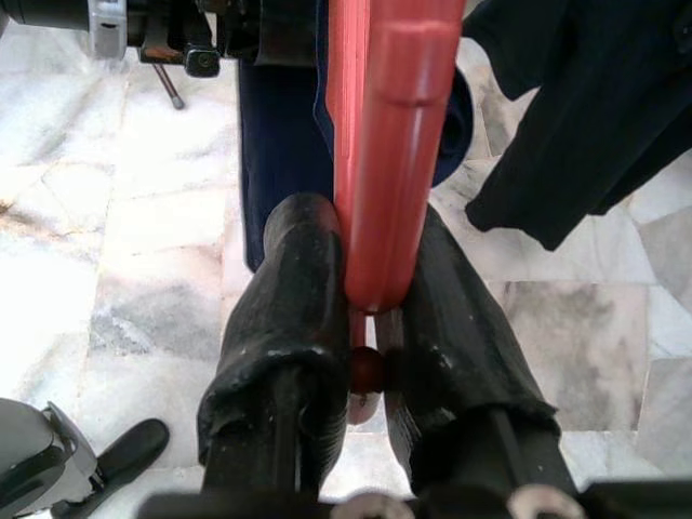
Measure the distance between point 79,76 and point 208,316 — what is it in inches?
29.24

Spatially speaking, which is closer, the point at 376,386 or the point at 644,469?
the point at 376,386

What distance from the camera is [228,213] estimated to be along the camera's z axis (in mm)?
951

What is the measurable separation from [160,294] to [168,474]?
12.76 inches

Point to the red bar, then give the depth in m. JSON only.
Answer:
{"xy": [396, 141], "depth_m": 0.058}

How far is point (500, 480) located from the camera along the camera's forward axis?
2.54 inches

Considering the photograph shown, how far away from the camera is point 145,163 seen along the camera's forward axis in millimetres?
1001

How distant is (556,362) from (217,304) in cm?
67.4

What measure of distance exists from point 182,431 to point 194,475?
7.3cm

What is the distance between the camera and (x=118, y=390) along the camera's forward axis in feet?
2.525

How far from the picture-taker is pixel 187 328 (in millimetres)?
827

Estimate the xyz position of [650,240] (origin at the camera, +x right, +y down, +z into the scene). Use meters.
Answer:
(0.701, -0.027, 1.002)

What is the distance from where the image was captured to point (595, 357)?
34.26 inches

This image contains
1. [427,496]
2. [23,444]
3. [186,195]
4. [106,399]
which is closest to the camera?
[427,496]

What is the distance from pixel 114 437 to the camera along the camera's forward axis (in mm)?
735

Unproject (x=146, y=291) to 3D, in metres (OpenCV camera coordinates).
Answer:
(-0.391, 0.077, 0.858)

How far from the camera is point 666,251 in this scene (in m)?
0.993

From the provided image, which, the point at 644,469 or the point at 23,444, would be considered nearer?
the point at 23,444
